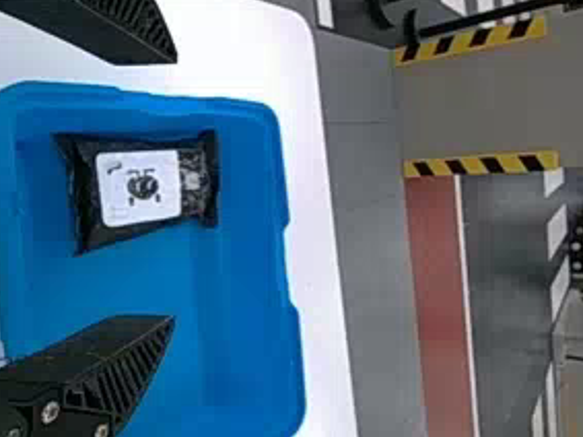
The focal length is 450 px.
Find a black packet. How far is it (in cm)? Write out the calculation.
Pixel: (132, 198)
Edges: (72, 193), (217, 165)
Apparent size = sqrt((217 - 72)**2 + (193 - 165)**2) = 148 px
True size ~ 11.7 cm
Depth = focal length * true size / apparent size = 450 * 11.7 / 148 = 35.6 cm
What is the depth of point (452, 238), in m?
3.29
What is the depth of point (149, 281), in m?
0.39
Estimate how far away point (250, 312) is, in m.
0.44
